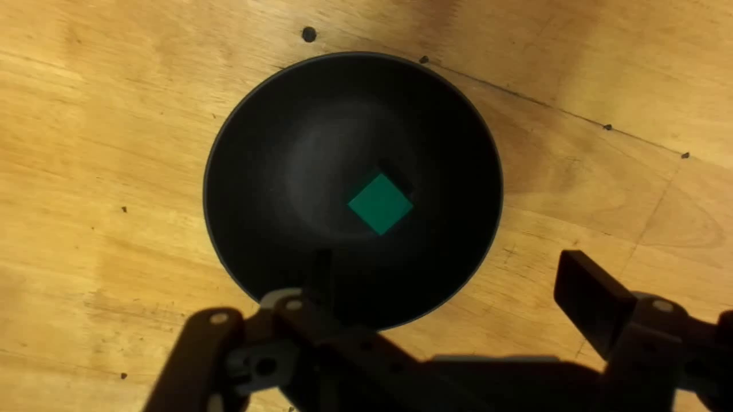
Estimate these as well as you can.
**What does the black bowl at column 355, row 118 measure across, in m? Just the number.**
0.168

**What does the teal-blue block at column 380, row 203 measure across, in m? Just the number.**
0.032

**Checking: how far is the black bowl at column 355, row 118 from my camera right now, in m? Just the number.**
0.283

